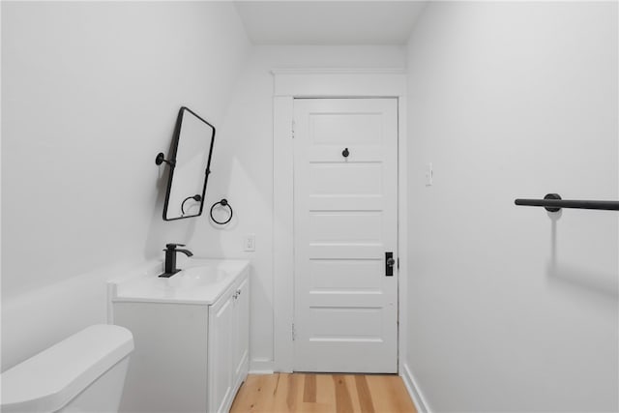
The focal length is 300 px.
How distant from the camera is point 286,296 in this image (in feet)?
7.45

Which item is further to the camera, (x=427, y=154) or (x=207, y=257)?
(x=207, y=257)

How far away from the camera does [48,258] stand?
1.06m

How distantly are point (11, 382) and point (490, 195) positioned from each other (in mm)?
1609

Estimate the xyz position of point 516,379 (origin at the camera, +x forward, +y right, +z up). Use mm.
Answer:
(1019, 697, -581)

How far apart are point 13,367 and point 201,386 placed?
2.29ft

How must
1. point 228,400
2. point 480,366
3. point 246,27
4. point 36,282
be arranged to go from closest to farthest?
point 36,282
point 480,366
point 228,400
point 246,27

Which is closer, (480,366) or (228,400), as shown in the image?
(480,366)

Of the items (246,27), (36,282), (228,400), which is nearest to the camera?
(36,282)

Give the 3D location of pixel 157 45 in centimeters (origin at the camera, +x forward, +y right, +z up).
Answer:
(124, -62, 66)

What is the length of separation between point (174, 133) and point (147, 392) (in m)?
1.26

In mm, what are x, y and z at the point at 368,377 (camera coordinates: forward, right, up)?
(2223, 429, -1254)

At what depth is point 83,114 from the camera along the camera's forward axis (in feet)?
3.37

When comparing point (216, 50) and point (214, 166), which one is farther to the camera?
point (214, 166)

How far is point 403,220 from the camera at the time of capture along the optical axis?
223cm

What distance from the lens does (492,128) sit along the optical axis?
1145 millimetres

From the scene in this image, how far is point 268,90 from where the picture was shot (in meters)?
2.26

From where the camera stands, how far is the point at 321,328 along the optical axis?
229 cm

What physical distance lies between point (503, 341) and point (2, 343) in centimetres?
164

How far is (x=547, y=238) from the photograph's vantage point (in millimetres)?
890

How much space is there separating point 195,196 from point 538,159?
180 cm

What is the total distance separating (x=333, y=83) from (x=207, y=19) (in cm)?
98

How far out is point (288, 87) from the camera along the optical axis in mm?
2232
